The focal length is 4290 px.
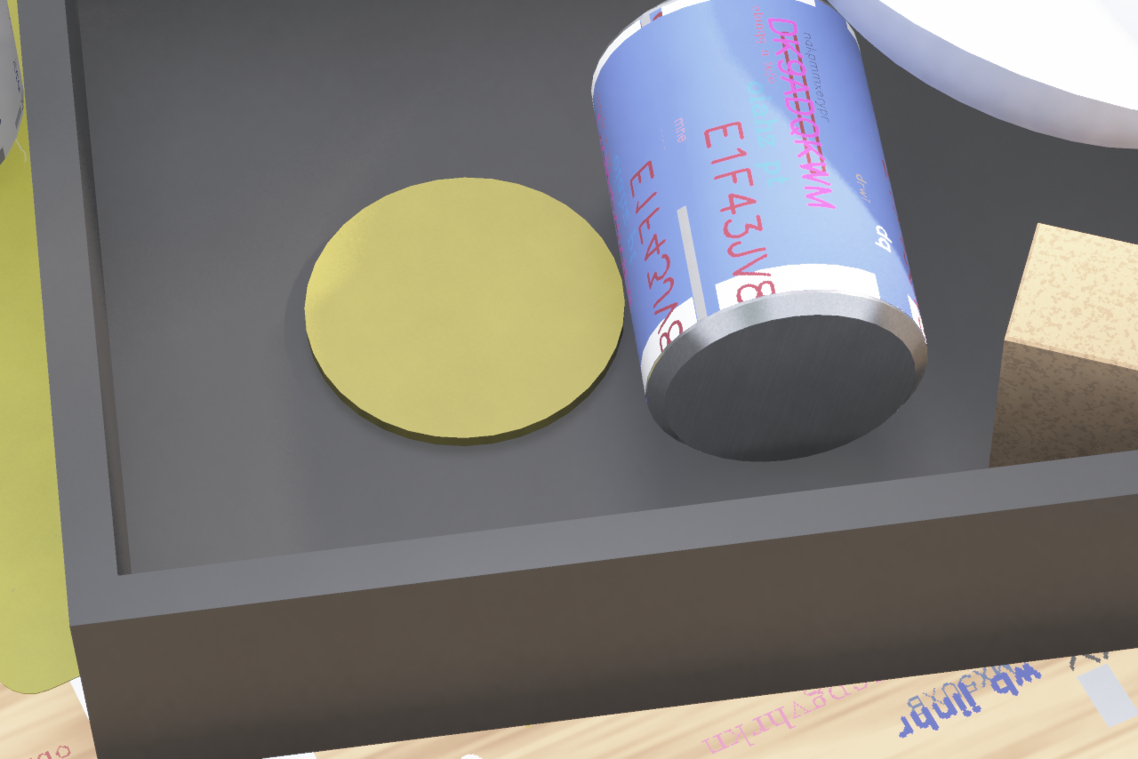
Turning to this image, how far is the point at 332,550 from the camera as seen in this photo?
1.042 m

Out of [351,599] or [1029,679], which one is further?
[1029,679]

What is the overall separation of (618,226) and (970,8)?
0.133 m

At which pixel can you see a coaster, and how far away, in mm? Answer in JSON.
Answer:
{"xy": [464, 311], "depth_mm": 1166}

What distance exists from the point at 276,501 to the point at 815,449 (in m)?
0.143

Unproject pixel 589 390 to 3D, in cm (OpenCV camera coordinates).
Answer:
(0.6, 0.3, 115.3)

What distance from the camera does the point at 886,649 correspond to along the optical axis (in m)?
1.093

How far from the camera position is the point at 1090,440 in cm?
110.2

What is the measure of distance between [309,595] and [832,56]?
0.217m

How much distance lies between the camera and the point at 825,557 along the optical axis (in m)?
1.053

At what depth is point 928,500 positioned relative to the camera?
3.438 feet

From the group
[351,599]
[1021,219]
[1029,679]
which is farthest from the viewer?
[1021,219]

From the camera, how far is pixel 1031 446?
3.649 feet

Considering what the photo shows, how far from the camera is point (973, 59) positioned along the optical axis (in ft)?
3.620

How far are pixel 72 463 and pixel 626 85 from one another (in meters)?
0.188

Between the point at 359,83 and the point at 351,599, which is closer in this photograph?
the point at 351,599

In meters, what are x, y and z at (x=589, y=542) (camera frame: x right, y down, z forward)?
(0.005, 0.040, 1.042)

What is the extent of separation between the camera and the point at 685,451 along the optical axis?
114.3cm
